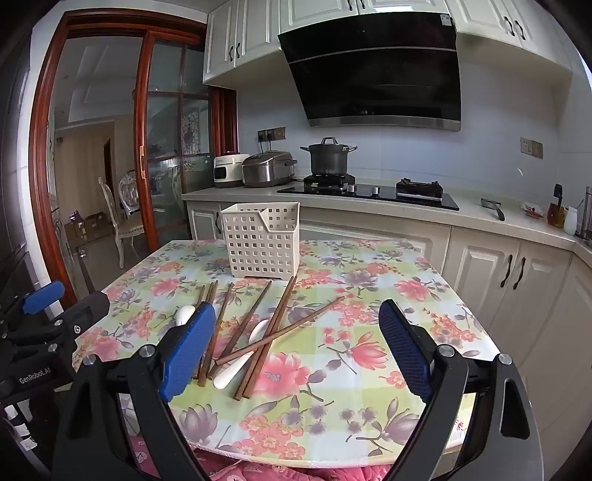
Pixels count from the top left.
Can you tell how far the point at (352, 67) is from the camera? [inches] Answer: Estimated at 34.8 inches.
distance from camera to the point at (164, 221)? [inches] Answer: It's 57.7 inches away.
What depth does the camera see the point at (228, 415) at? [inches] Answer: It's about 7.5 inches away.
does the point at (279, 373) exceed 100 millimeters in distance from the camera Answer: Yep.
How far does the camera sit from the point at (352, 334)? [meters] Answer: 0.314 meters.
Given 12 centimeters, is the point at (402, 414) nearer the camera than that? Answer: Nope.
